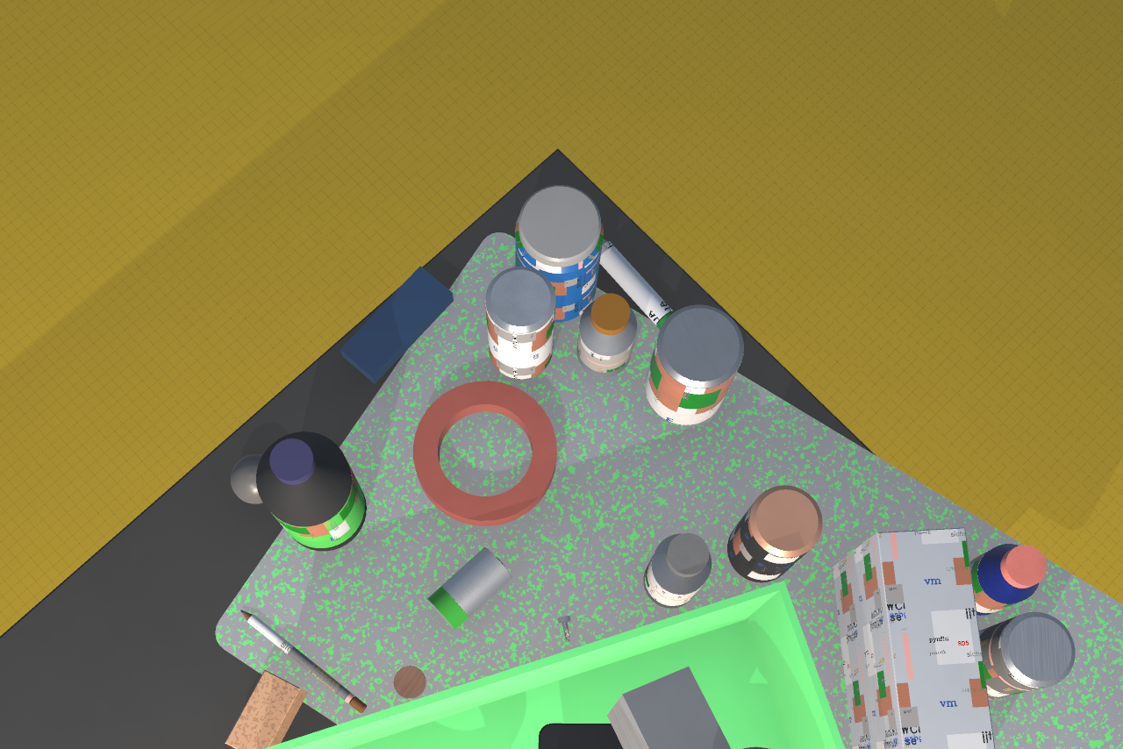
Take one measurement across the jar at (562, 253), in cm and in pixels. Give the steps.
Physical span ≈ 6.4 cm
Edge pixels: (516, 253), (600, 253)
Span in the image = 600 - 516 = 84 px
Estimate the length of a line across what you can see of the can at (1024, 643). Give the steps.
Physical span ≈ 5.1 cm
Edge pixels: (1018, 616), (1035, 689)
Span in the image = √((1035 - 1018)² + (689 - 616)²) = 75 px
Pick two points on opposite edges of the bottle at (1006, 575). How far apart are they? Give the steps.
Physical span ≈ 4.3 cm
Edge pixels: (995, 547), (1017, 602)
Span in the image = √((1017 - 995)² + (602 - 547)²) = 59 px
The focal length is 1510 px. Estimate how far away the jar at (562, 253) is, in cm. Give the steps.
Distance from the camera = focal length · physical span / span in the image = 1510 · 6.4 / 84 = 115.0 cm
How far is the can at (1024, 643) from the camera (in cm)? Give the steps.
Distance from the camera = focal length · physical span / span in the image = 1510 · 5.1 / 75 = 102.7 cm
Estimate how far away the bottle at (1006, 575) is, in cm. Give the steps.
Distance from the camera = focal length · physical span / span in the image = 1510 · 4.3 / 59 = 110.1 cm
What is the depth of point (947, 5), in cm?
224.0
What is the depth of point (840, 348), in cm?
208.8
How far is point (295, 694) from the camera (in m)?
1.135
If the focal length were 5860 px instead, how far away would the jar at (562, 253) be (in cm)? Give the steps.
Distance from the camera = focal length · physical span / span in the image = 5860 · 6.4 / 84 = 446.5 cm
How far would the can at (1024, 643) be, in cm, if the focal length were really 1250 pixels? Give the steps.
Distance from the camera = focal length · physical span / span in the image = 1250 · 5.1 / 75 = 85.0 cm
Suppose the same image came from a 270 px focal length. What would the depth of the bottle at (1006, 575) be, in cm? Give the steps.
Distance from the camera = focal length · physical span / span in the image = 270 · 4.3 / 59 = 19.7 cm
